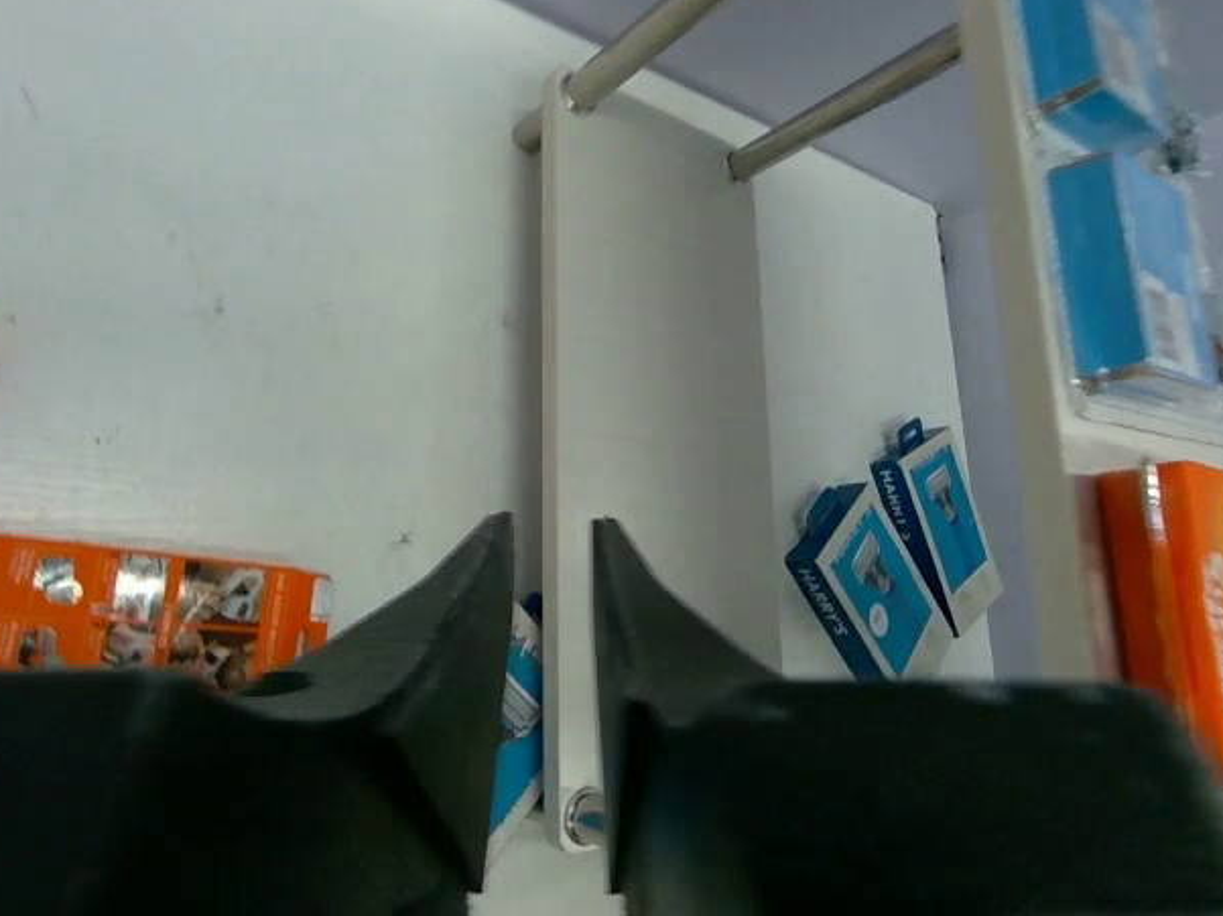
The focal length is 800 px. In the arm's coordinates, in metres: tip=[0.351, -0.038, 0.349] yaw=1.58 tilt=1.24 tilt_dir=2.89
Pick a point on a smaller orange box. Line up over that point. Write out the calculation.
Smaller orange box: at (25, 602)
Going straight down, the gripper lands at: (196, 602)
Offset right in the picture ~ -0.070 m
Offset up in the picture ~ -0.003 m
Picture right, in the arm's axes = (cos(yaw), sin(yaw)) = (cos(1.58), sin(1.58)) = (-0.009, 1.000)
Picture up, in the arm's axes = (-sin(yaw), cos(yaw)) = (-1.000, -0.009)
Move = offset right * picture right + offset up * picture up = -0.070 * (-0.009, 1.000) + (-0.003) * (-1.000, -0.009) = (0.004, -0.070) m
Goal = tip + move = (0.351, -0.038) + (0.004, -0.070) = (0.355, -0.108) m
Length of the move = sqrt(0.004**2 + (-0.070)**2) = 0.070 m
Lined up to begin with (within 0.02 m)? 0.070 >= 0.02, so no
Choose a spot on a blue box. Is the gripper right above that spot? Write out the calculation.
Blue box: at (1122, 220)
Going straight down, the gripper lands at: (196, 602)
Offset right in the picture ~ 0.205 m
Offset up in the picture ~ 0.124 m
Picture right, in the arm's axes = (cos(yaw), sin(yaw)) = (cos(1.58), sin(1.58)) = (-0.009, 1.000)
Picture up, in the arm's axes = (-sin(yaw), cos(yaw)) = (-1.000, -0.009)
Move = offset right * picture right + offset up * picture up = 0.205 * (-0.009, 1.000) + 0.124 * (-1.000, -0.009) = (-0.126, 0.204) m
Goal = tip + move = (0.351, -0.038) + (-0.126, 0.204) = (0.225, 0.166) m
Length of the move = sqrt((-0.126)**2 + 0.204**2) = 0.240 m
Lined up (within 0.02 m)? 0.240 >= 0.02, so no
